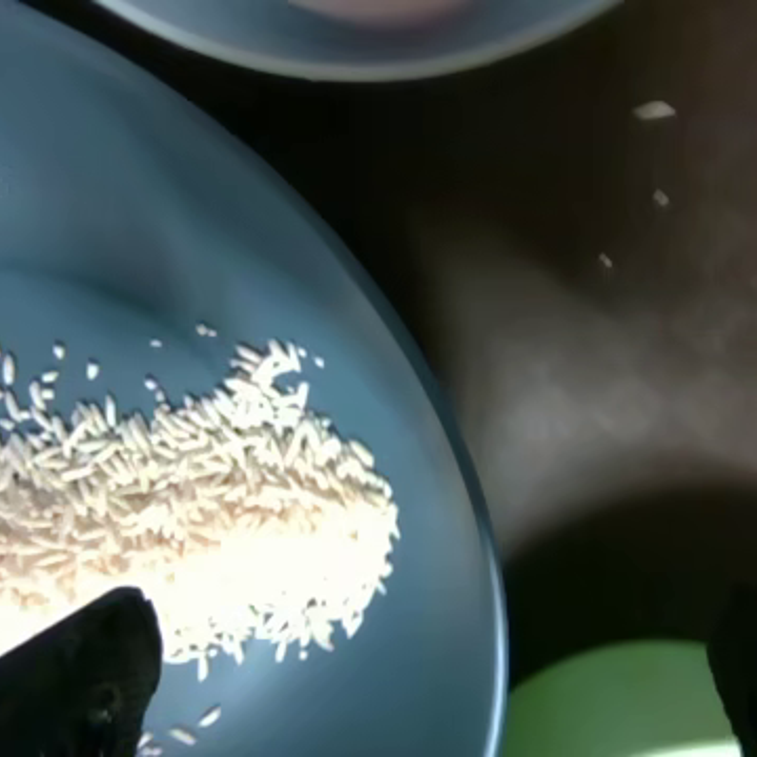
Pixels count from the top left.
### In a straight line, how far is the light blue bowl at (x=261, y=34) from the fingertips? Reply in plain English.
Straight-line range from the fingertips to the light blue bowl at (x=261, y=34): 4.0in.

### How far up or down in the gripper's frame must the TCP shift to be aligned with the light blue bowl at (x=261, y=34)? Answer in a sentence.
The up/down offset of the light blue bowl at (x=261, y=34) from the tool axis, in the gripper's own frame, is 2.9in up.

